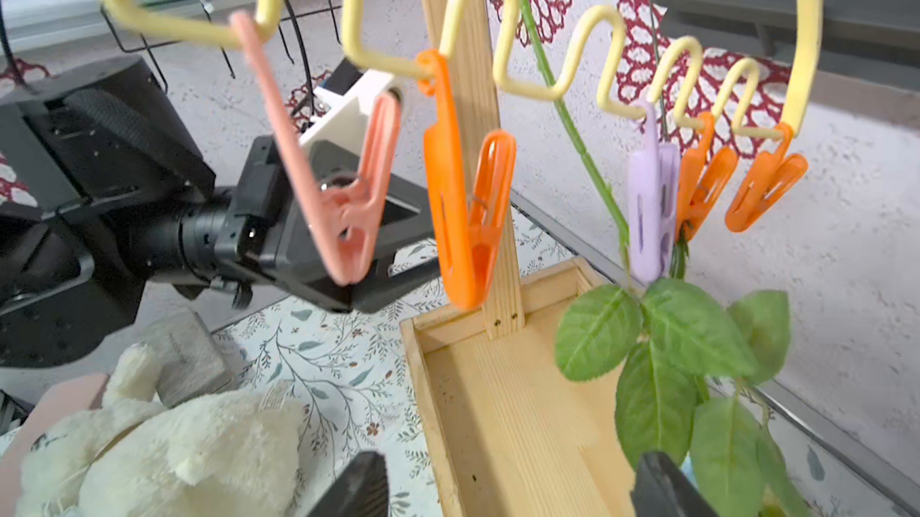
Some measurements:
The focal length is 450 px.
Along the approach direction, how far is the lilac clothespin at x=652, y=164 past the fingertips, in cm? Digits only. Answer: 13
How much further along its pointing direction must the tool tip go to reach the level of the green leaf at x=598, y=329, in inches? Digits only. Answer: 5
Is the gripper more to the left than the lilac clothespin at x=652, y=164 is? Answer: Yes
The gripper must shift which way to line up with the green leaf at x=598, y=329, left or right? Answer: right
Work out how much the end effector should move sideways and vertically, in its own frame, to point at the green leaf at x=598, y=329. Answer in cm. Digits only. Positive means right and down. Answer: [4, 6]
